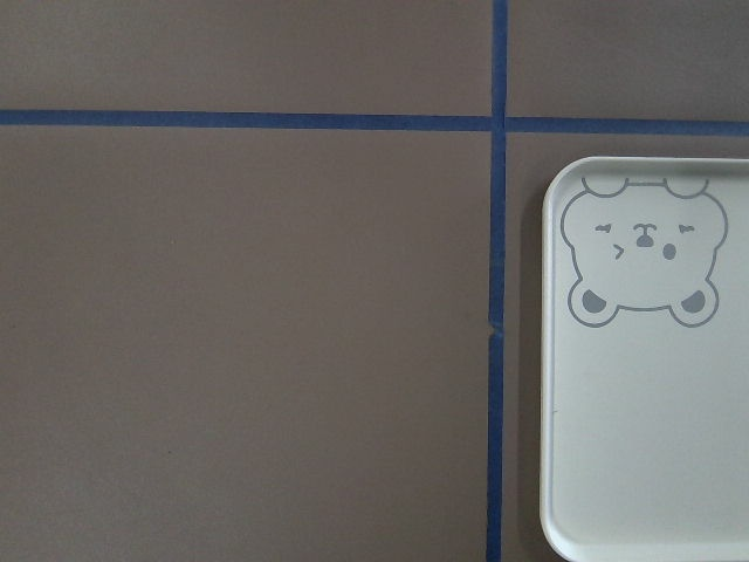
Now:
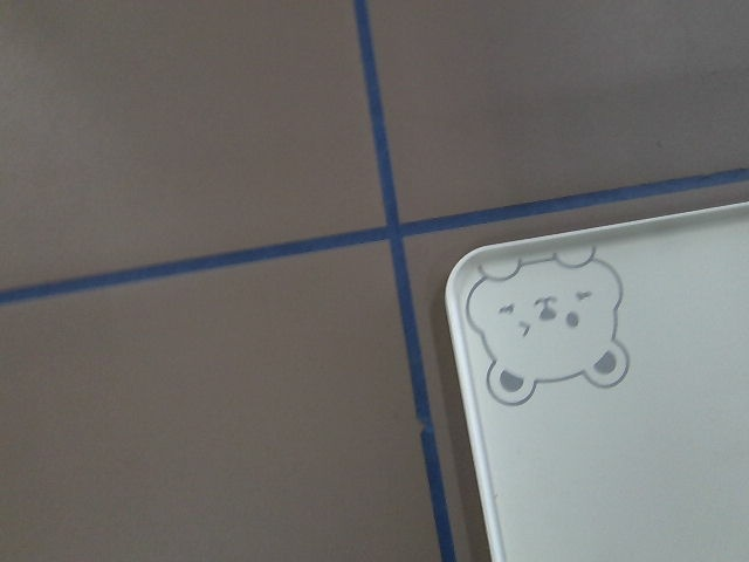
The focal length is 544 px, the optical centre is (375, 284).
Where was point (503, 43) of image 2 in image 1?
out of view
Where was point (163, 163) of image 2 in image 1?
out of view
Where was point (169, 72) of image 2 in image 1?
out of view
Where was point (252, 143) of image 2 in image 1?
out of view
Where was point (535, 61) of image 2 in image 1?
out of view
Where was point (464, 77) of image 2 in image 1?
out of view
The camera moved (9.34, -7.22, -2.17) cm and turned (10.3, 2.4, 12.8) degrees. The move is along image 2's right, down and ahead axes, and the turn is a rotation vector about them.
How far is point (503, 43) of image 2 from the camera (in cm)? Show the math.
Same point in image 1: out of view, so can't triangulate
Estimated depth ≈ 41.9 cm
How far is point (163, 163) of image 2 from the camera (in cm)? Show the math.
Same point in image 1: out of view, so can't triangulate
Estimated depth ≈ 40.0 cm
